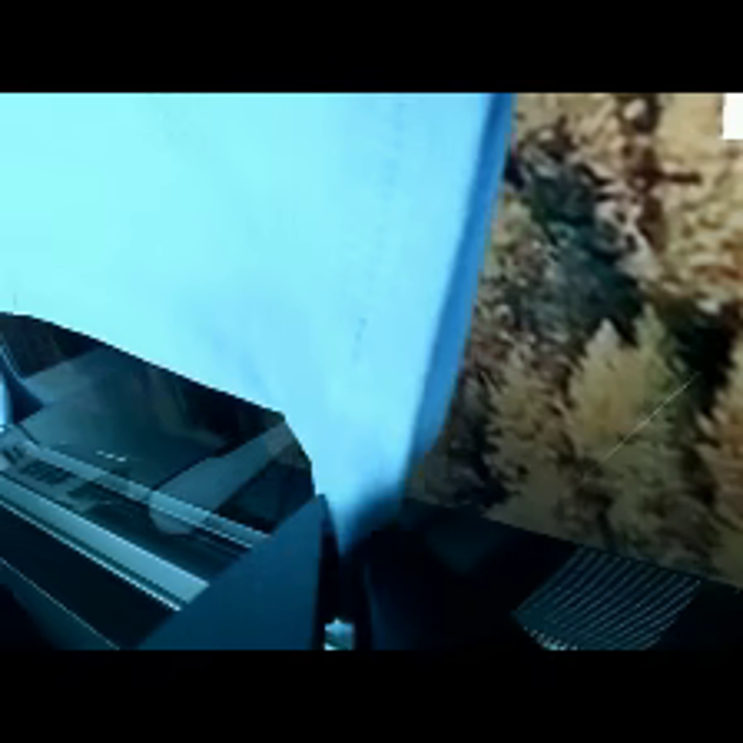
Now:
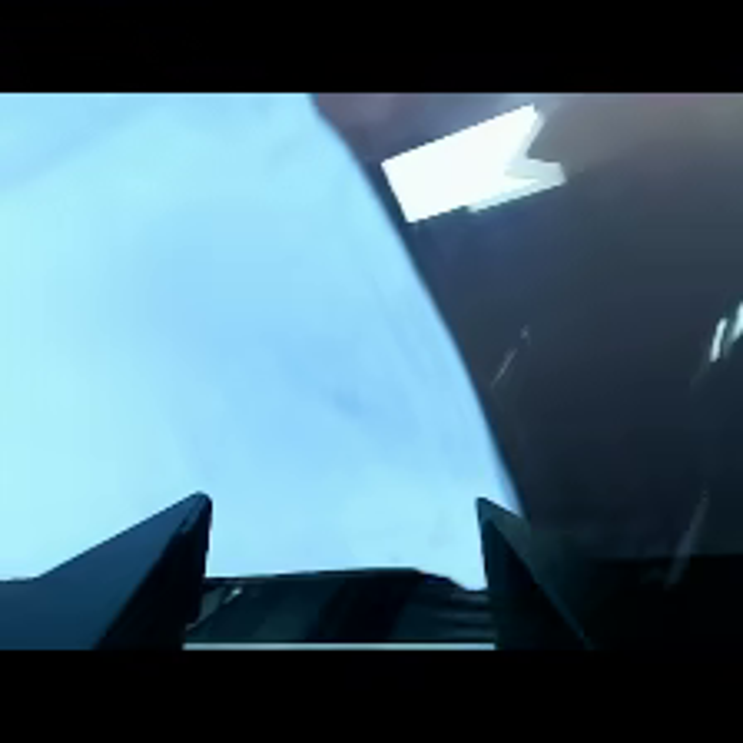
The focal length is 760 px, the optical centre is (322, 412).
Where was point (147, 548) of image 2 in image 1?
on the gripper
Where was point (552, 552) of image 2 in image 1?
on the gripper
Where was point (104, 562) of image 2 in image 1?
on the gripper
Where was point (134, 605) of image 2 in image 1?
on the gripper
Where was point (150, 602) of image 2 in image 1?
on the gripper
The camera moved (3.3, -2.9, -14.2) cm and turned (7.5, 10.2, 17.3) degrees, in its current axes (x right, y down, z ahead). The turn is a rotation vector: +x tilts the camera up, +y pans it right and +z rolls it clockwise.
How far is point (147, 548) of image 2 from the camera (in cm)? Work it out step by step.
Match in image 1: it moves with the camera, so can't triangulate
Depth by eye ≈ 12.8 cm
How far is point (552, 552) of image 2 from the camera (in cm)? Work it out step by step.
Match in image 1: it moves with the camera, so can't triangulate
Depth by eye ≈ 13.3 cm
